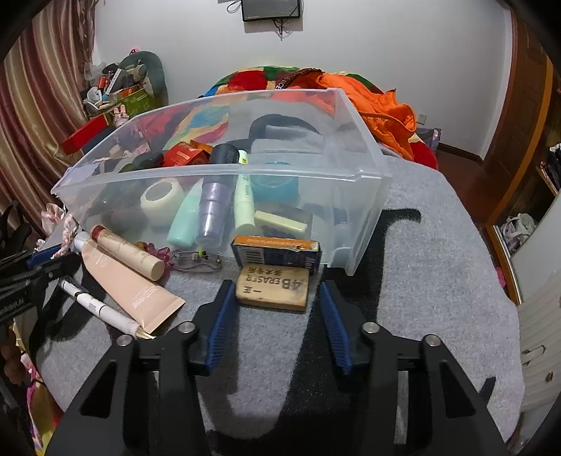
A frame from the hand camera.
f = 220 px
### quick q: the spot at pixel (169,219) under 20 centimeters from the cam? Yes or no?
Yes

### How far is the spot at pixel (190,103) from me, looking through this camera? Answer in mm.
200 millimeters

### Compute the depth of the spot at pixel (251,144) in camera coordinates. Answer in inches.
9.3 inches

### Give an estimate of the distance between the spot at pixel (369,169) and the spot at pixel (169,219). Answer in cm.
11.2 centimeters

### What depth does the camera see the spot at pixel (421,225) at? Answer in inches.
5.7 inches

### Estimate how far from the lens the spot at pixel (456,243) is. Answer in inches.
5.3 inches

